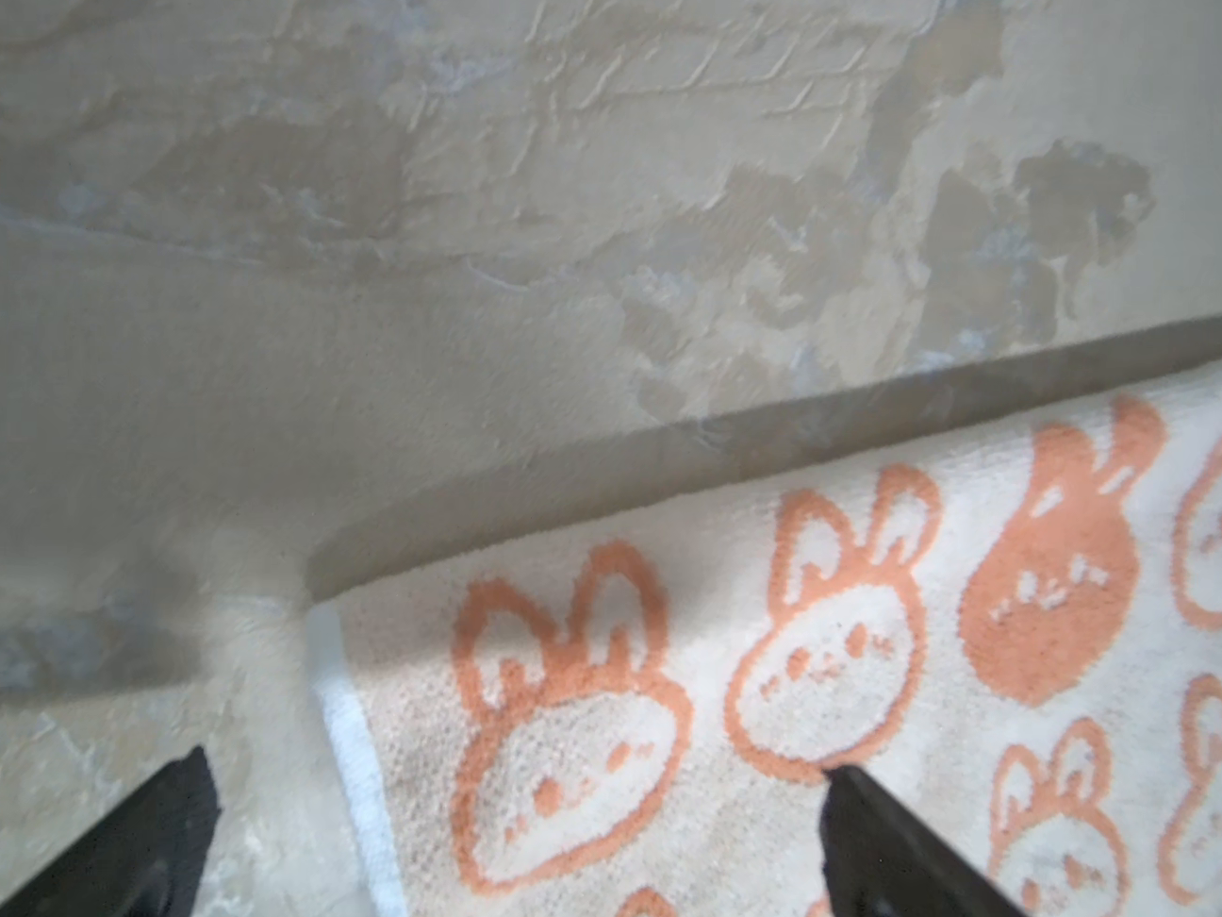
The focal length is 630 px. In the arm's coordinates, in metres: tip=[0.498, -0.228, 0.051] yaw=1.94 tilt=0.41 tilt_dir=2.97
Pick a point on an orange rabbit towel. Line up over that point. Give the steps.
Orange rabbit towel: pixel (1036, 610)
Going straight down, the gripper lands at: (479, 705)
Offset right in the image ≈ 0.138 m
Offset up in the image ≈ 0.005 m
Image right, in the arm's axes = (cos(yaw), sin(yaw)) = (cos(1.94), sin(1.94)) = (-0.361, 0.933)
Image up, in the arm's axes = (-sin(yaw), cos(yaw)) = (-0.933, -0.361)
Move = offset right · image right + offset up · image up = 0.138 · (-0.361, 0.933) + 0.005 · (-0.933, -0.361) = (-0.054, 0.127) m
New position = tip + move = (0.498, -0.228) + (-0.054, 0.127) = (0.444, -0.101) m
Length of the move = √((-0.054)² + 0.127²) = 0.138 m
Already lined up (within 0.02 m)? 0.138 ≥ 0.02, so no
